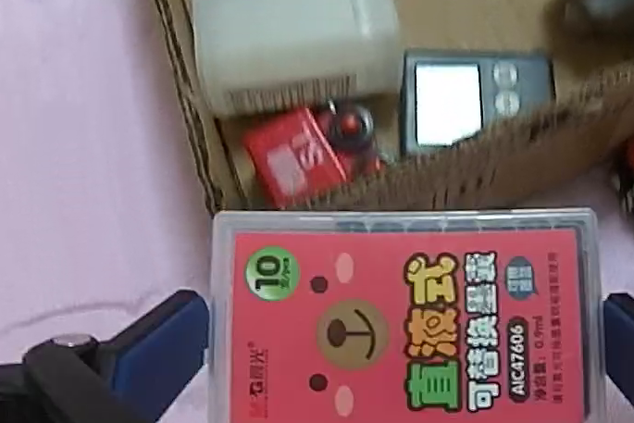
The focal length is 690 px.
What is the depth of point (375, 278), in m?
0.143
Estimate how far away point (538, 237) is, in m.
0.146
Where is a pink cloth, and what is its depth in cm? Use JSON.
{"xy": [24, 164], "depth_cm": 30.2}
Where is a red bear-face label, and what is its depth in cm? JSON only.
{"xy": [403, 331], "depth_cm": 13.8}
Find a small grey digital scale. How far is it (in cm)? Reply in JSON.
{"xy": [472, 104], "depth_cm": 29.7}
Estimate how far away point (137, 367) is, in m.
0.108
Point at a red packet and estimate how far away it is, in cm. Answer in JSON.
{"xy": [294, 155], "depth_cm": 26.1}
